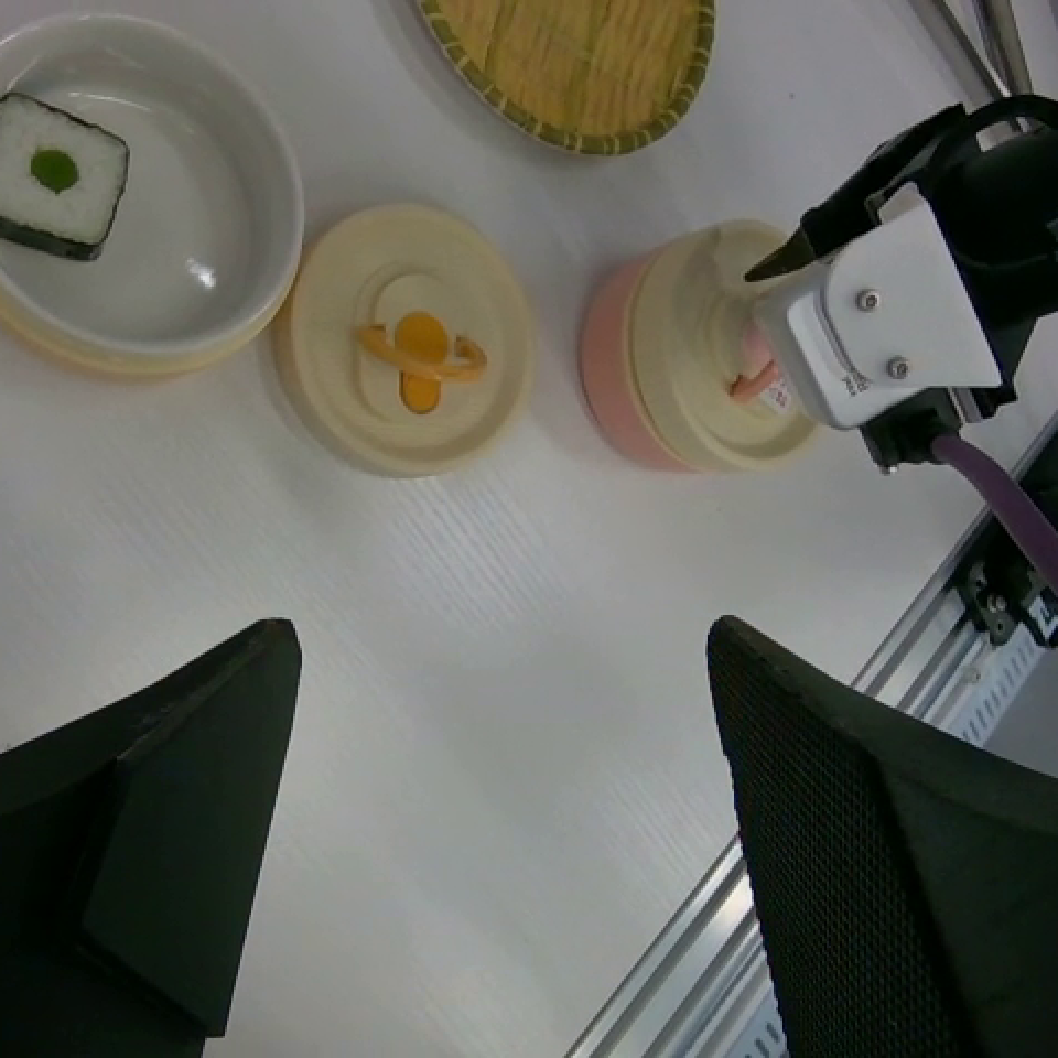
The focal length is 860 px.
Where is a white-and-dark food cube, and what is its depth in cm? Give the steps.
Location: (49, 170)
Opposite edges: (24, 245), (68, 113)
Apparent size = sqrt((68 - 24)^2 + (245 - 113)^2) = 139 px
True size: about 4.6 cm
Distance from the camera = focal length * true size / apparent size = 860 * 4.6 / 139 = 28.5 cm
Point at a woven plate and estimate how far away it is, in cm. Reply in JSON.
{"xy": [589, 76], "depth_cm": 41.6}
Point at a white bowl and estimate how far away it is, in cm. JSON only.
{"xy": [192, 276], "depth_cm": 32.6}
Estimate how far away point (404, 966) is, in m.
0.39
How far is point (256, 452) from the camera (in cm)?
35.1
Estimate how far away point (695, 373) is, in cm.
38.2
